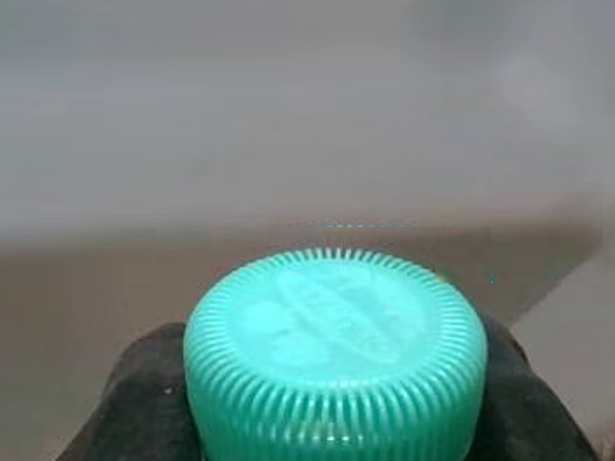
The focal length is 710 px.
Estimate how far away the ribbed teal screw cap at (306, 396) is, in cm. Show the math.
Real size: about 2.8 cm
Endpoints: (189, 396), (481, 396)
Size in pixels = 481 - 189 = 292 px
Depth = focal length * real size / size in pixels = 710 * 2.8 / 292 = 6.8 cm
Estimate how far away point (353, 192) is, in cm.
15.8
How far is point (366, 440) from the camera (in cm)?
6.3
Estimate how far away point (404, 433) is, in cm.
6.4
